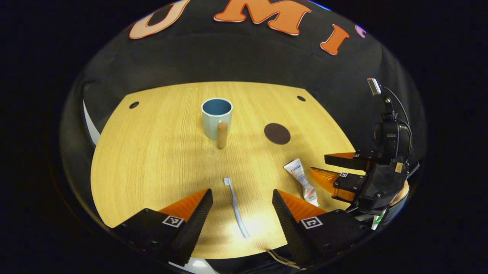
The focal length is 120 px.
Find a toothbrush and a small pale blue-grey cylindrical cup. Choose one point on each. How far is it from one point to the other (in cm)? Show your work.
Toothbrush: at (227, 183), depth: about 26.1 cm
Small pale blue-grey cylindrical cup: at (217, 107), depth: about 31.7 cm
Offset across the image: about 21.7 cm
Depth offset = 31.7 - 26.1 = 5.6 cm
Distance = sqrt(offset across the image^2 + depth offset^2) = sqrt(21.7^2 + 5.6^2) = 22.4 cm
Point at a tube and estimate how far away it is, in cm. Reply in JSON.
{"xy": [294, 168], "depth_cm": 29.6}
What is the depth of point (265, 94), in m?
0.504
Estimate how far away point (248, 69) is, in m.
0.492
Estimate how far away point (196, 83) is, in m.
0.488
